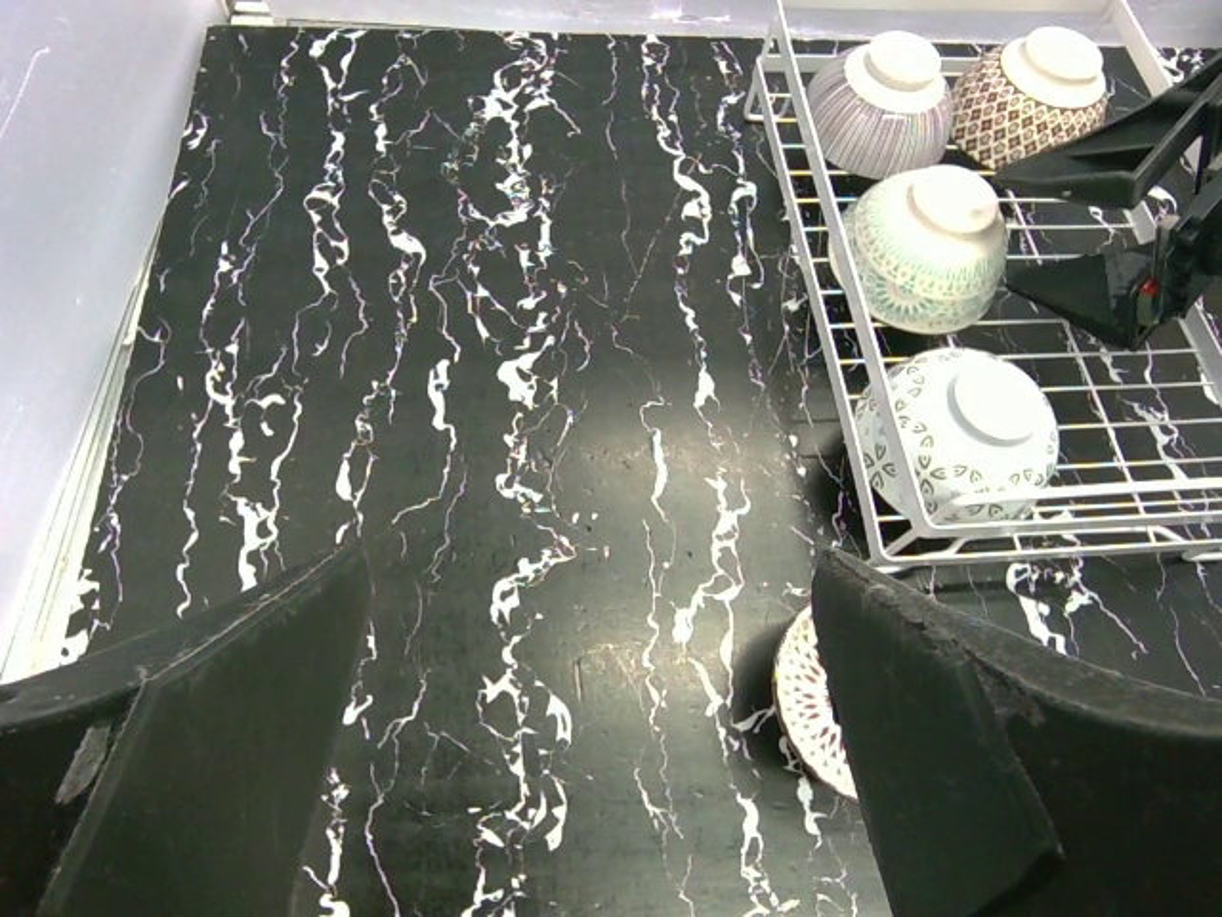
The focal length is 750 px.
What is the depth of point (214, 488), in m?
0.458
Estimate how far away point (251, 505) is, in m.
0.455
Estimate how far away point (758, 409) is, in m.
0.503
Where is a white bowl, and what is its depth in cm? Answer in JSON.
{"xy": [927, 230], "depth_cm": 45.3}
